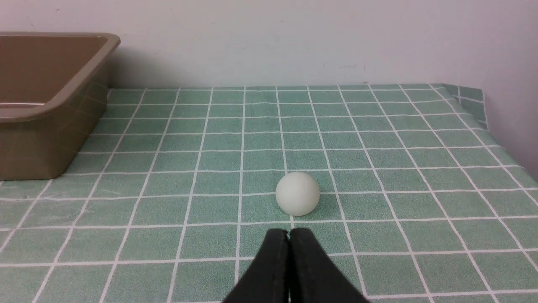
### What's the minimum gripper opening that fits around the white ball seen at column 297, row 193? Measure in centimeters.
Roughly 4.0 centimeters.

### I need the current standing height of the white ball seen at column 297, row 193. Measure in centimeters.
I'd say 3.4 centimeters.

